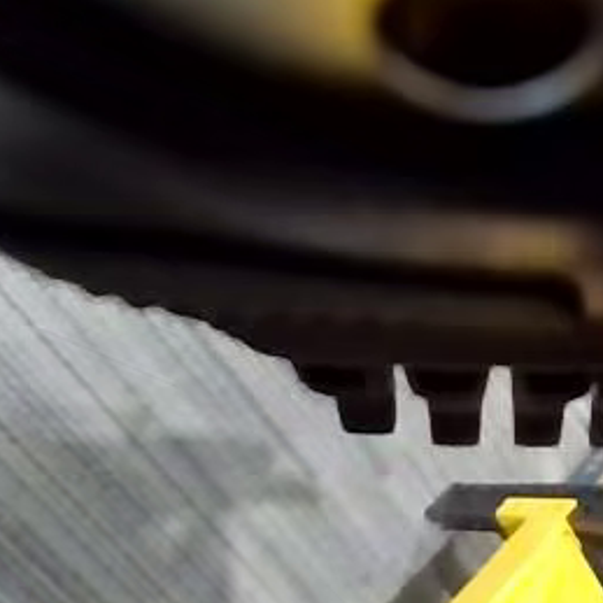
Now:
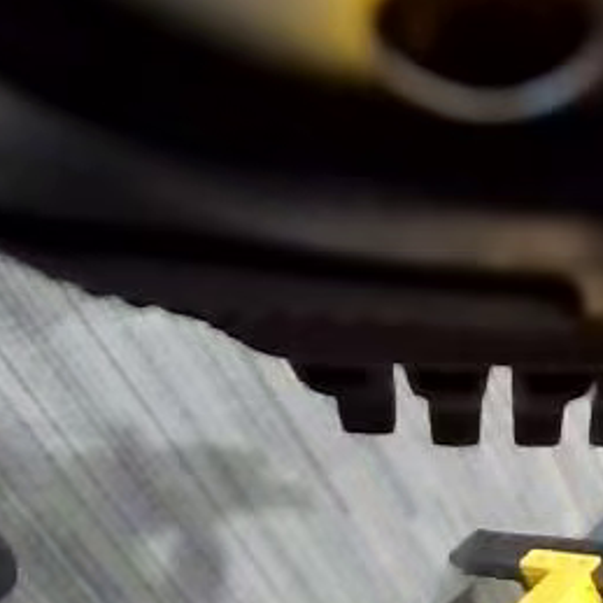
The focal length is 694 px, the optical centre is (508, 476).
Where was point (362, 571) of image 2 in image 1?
[334, 535]
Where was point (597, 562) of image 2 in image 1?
[573, 505]
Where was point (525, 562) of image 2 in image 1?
[501, 511]
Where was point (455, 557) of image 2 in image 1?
[431, 513]
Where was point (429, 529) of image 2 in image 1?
[402, 488]
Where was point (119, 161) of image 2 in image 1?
on the gripper
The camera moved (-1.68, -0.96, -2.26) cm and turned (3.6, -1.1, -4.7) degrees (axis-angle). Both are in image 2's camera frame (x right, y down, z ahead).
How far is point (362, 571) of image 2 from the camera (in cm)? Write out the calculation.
Match in image 1: (334, 535)
Lens distortion: small
With the camera's turn undone = (334, 535) rotated by (-3.6, 1.1, 4.7) degrees = (341, 565)
Disparity in x = 341 − 362 = -21 px
Pixels from centre = 341 − 508 = -167 px
Depth = (focal length × move right − pixels from centre × move ahead) ÷ disparity = (694 × (-1.68) − (-167) × (-2.26)) ÷ (-21) = (-1165.92 − 377.42) ÷ (-21) = -1543.34 ÷ (-21) = 73.5 cm
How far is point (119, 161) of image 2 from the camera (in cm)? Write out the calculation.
Match in image 1: it moves with the camera, so can't triangulate
Estimated depth ≈ 4.6 cm
